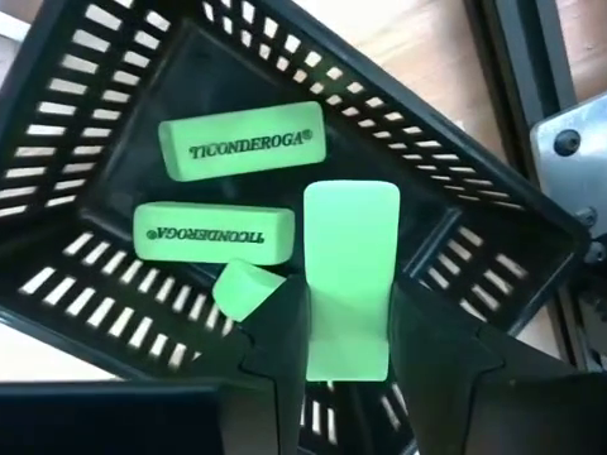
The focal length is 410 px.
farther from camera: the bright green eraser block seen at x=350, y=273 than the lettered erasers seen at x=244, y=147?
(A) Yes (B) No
(B) No
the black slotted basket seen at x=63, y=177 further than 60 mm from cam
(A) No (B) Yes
(B) Yes
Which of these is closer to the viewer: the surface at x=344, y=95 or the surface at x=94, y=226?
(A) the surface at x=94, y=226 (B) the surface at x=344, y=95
(B) the surface at x=344, y=95
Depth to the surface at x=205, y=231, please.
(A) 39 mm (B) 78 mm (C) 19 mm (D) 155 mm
(D) 155 mm
